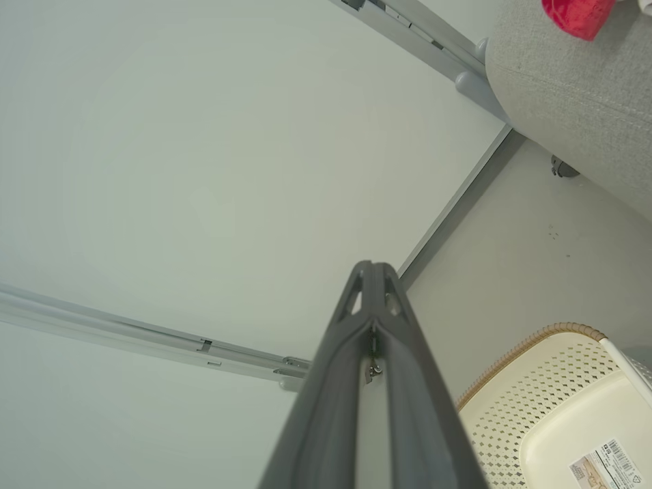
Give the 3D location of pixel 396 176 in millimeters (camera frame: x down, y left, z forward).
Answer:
(-162, -168, 788)

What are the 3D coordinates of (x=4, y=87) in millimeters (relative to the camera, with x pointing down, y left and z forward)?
(-304, 622, 680)

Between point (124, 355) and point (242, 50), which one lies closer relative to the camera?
point (242, 50)

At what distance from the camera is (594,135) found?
23.9 cm

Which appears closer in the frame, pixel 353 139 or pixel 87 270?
pixel 353 139

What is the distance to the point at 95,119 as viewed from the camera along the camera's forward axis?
28.26 inches

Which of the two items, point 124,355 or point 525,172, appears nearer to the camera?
point 525,172

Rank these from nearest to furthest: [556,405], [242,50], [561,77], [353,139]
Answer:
[561,77], [556,405], [242,50], [353,139]

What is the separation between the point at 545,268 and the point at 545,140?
0.320 metres

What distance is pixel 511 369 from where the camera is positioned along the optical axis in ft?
1.403

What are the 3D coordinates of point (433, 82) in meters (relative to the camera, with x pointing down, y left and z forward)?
(-0.335, -0.223, 0.672)

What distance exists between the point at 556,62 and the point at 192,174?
0.720 m

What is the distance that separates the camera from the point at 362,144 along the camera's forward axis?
74.7 centimetres

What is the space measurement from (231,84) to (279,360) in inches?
33.23

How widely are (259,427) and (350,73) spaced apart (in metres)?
0.897

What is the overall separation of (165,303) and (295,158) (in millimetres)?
584

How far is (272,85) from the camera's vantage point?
26.84 inches

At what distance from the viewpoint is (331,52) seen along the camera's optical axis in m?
0.646

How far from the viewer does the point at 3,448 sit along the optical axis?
0.790 meters

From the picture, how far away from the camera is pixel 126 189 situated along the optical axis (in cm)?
80.6

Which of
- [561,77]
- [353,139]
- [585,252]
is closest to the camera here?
[561,77]

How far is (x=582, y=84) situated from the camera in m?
0.238

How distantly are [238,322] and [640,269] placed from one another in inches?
38.33
